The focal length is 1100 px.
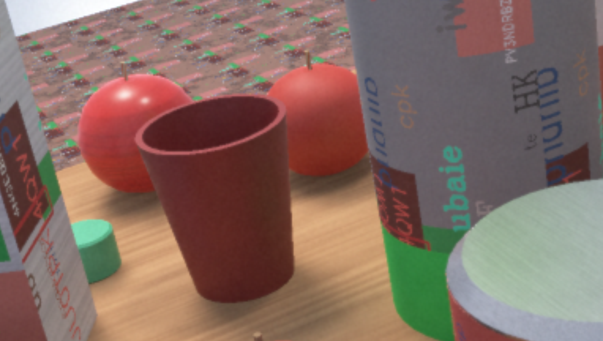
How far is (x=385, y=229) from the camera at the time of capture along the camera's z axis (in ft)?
1.40

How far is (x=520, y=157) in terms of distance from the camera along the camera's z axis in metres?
0.38

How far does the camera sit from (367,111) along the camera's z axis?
40.8 cm

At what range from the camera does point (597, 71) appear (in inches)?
15.61

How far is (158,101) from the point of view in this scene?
1.886 feet

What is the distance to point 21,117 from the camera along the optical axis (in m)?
0.43

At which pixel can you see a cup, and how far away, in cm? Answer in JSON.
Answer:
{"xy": [226, 191], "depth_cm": 44.7}
